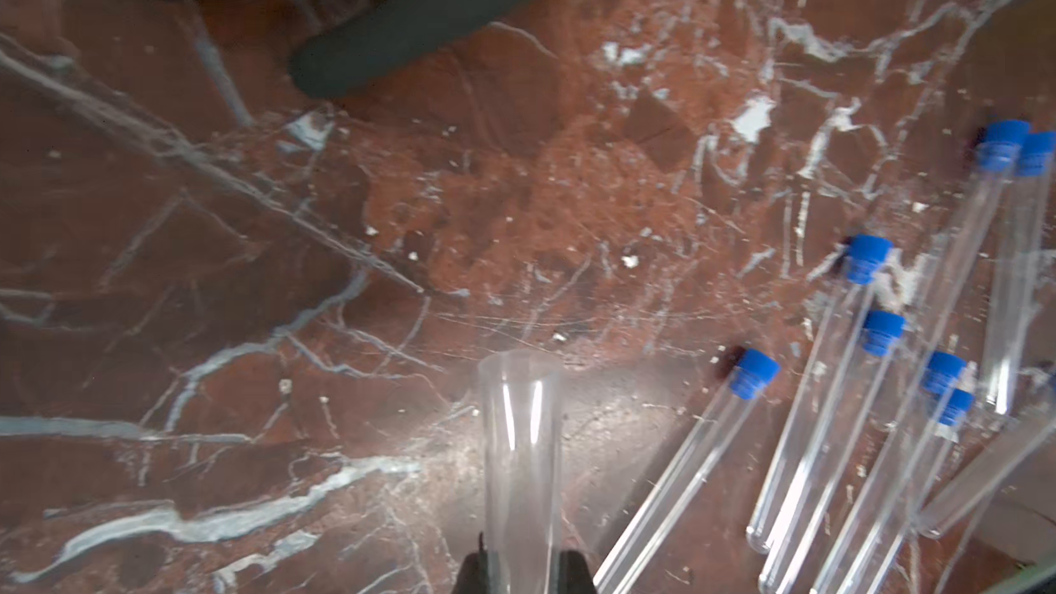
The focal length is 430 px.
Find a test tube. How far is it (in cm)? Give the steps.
Position in the image: (844, 312)
Edges: (759, 551), (873, 235)
Size in the image = √((873 - 759)² + (551 - 235)²) = 336 px
True size ≈ 16.6 cm
Depth = focal length · true size / size in the image = 430 · 16.6 / 336 = 21.2 cm
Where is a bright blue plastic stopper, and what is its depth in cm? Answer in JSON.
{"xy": [870, 249], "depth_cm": 20.3}
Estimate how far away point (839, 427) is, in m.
0.24
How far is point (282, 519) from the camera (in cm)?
15.6
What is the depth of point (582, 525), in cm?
19.8
